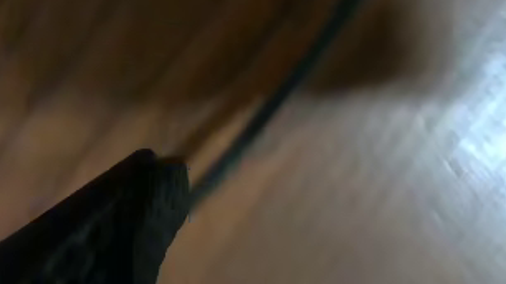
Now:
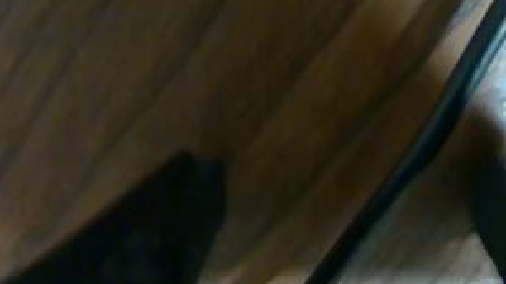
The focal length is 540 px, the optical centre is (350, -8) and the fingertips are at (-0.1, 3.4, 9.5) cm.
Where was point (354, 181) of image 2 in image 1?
[293, 43]
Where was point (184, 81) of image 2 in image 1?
out of view
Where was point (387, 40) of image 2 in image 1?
out of view
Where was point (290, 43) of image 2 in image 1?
out of view
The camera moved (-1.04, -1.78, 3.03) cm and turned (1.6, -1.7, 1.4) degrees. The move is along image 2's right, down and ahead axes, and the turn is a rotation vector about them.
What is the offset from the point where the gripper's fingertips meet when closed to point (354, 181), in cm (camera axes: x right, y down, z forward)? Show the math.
Match in image 1: (293, 43)
Lens distortion: small
Corrected for the turn = (293, 43) rotated by (-1.6, 1.7, -1.4) degrees = (310, 59)
Parallax in y = 59 - 181 = -122 px
Pixels from centre = 59 - (-8) = 67 px
Depth = (focal length * move down - pixels from centre * move ahead) / parallax = (540 * (-1.78) - 67 * 3.03) / (-122) = (-961.2 - 203.01) / (-122) = -1164.21 / (-122) = 9.5 cm
Right of the camera = (x - centre x) * depth / focal length = (354 - 350) * 9.5 / 540 = 0.1 cm
Down from the camera = (y - centre y) * depth / focal length = (181 - (-8)) * 9.5 / 540 = 3.3 cm
From the fingertips = (right, down, depth) - fingertips = (0.1, 3.3, 9.5) - (-0.1, 3.4, 9.5) = (0.2, -0.1, 0.0) cm
Would closing now pinch that exact spot? yes
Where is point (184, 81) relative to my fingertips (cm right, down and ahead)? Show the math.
Match in image 1: out of view, so can't triangulate
Depth ~ 9.7 cm
Right of the camera = (x - centre x) * depth / focal length = (184 - 350) * 9.7 / 540 = -3.0 cm
Down from the camera = (y - centre y) * depth / focal length = (81 - (-8)) * 9.7 / 540 = 1.6 cm
From the fingertips = (right, down, depth) - fingertips = (-3.0, 1.6, 9.7) - (-0.1, 3.4, 9.5) = (-2.9, -1.8, 0.2) cm
Would closing now pinch that exact spot? maybe
